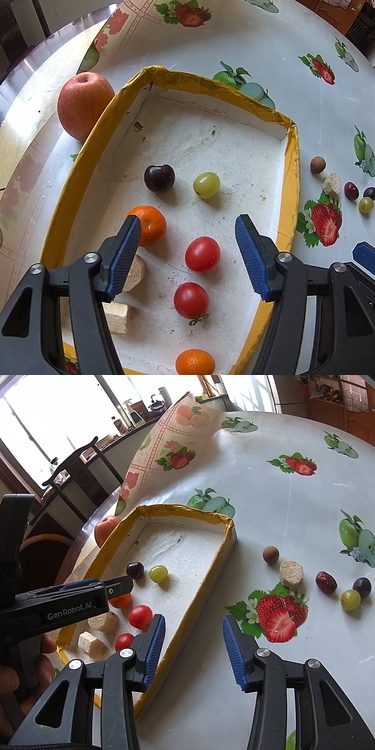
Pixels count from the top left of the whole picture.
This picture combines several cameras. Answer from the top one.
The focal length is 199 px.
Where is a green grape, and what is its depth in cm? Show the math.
Pixel: (206, 185)
Opposite edges: (194, 191), (220, 179)
Size in the image = √((220 − 194)² + (191 − 179)²) = 29 px
Real size ≈ 2.6 cm
Distance from the camera = focal length × real size / size in the image = 199 × 2.6 / 29 = 17.8 cm
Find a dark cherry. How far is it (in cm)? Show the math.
Pixel: (159, 177)
Opposite edges: (144, 179), (175, 177)
Size in the image = √((175 − 144)² + (179 − 177)²) = 31 px
Real size ≈ 2.8 cm
Distance from the camera = focal length × real size / size in the image = 199 × 2.8 / 31 = 18.0 cm
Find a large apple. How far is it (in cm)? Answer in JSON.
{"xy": [85, 104], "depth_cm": 16.2}
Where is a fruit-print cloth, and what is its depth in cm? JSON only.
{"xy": [184, 4], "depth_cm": 25.4}
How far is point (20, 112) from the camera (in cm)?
25.4
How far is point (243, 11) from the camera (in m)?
0.27
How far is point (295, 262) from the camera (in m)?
0.07
